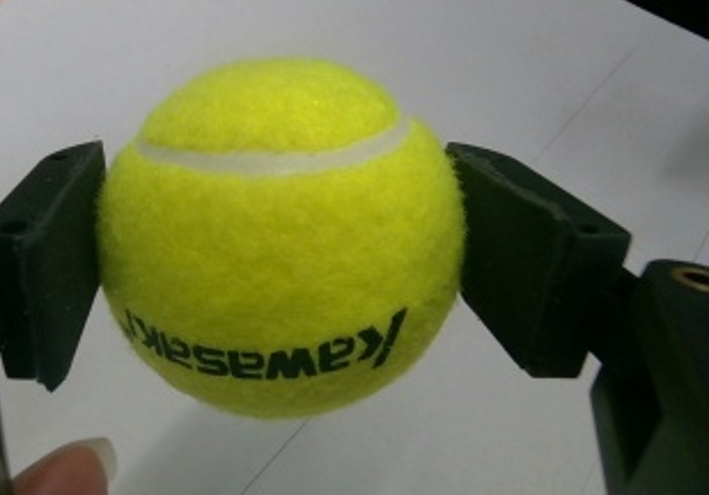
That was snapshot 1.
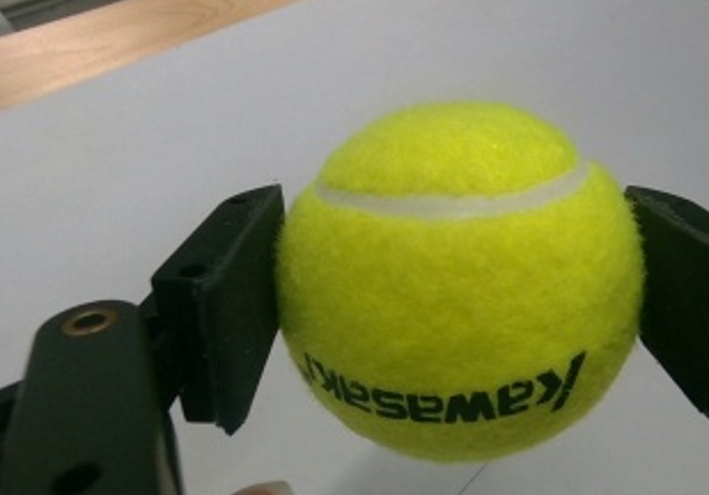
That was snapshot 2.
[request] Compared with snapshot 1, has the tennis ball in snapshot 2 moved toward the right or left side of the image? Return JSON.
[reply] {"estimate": "right"}
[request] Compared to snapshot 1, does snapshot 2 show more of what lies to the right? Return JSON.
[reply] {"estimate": "no"}
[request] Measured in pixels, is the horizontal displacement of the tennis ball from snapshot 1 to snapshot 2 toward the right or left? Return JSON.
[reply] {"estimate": "right"}
